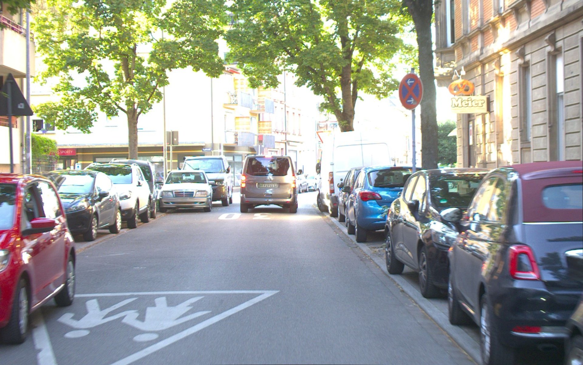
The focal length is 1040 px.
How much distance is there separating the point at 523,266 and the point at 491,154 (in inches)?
973

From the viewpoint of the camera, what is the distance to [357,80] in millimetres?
36345

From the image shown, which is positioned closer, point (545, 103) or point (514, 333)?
point (514, 333)

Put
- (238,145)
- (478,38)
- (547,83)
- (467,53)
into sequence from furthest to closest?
1. (238,145)
2. (467,53)
3. (478,38)
4. (547,83)

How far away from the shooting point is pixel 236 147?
242ft

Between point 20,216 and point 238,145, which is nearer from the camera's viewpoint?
point 20,216

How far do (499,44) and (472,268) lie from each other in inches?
913

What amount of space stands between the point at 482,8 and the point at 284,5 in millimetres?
6213

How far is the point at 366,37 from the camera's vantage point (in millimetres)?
35628

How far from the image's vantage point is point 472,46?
112ft

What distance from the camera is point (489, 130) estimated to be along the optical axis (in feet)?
104

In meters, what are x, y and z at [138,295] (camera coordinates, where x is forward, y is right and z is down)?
(12.34, -1.79, 1.37)

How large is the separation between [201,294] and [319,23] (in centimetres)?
2179

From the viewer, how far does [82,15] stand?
39.3 metres

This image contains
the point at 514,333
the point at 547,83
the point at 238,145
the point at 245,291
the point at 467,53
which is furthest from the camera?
the point at 238,145

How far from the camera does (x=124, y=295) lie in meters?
12.3

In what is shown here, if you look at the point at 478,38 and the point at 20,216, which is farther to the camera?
the point at 478,38

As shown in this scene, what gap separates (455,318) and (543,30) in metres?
16.2

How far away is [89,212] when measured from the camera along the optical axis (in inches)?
840

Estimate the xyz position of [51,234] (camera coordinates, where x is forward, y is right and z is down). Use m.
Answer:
(9.44, -2.16, 0.50)

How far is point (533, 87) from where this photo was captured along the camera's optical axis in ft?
88.4

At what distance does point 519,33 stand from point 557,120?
14.7ft

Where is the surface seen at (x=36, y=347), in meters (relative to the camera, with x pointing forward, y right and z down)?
(8.89, -2.17, 1.43)
